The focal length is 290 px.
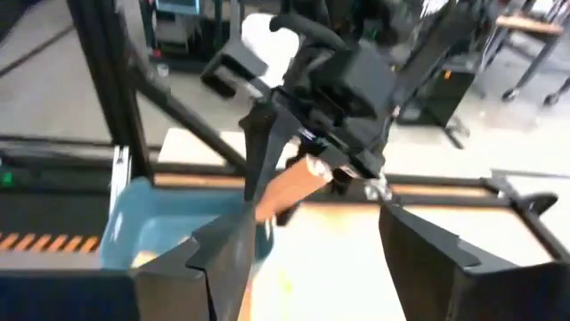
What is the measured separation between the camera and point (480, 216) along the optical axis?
22.06 inches

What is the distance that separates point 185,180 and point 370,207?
33.8 centimetres

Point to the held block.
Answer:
[289, 189]

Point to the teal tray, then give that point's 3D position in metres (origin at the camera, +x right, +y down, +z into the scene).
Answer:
(143,226), at (-0.212, 0.097, 0.428)

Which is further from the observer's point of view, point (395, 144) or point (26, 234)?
point (395, 144)

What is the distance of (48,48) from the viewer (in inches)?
98.41

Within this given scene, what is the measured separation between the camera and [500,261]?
64 millimetres

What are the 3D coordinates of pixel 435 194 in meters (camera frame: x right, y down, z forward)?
(0.299, 0.065, 0.572)

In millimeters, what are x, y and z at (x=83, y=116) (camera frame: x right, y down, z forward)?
(-1349, -304, 1903)

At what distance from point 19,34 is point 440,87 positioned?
11.938 ft

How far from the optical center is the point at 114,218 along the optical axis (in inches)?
14.14

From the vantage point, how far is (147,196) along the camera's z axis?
1.373ft

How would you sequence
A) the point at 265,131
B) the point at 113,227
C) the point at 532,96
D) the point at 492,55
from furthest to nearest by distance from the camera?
the point at 492,55, the point at 532,96, the point at 113,227, the point at 265,131

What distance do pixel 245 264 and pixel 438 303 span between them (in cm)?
5.3

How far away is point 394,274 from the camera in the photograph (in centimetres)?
8.9

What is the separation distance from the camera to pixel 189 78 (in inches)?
98.06

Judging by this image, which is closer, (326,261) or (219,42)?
(326,261)

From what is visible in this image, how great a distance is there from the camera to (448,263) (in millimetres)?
65

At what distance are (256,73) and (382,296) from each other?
36.4 centimetres
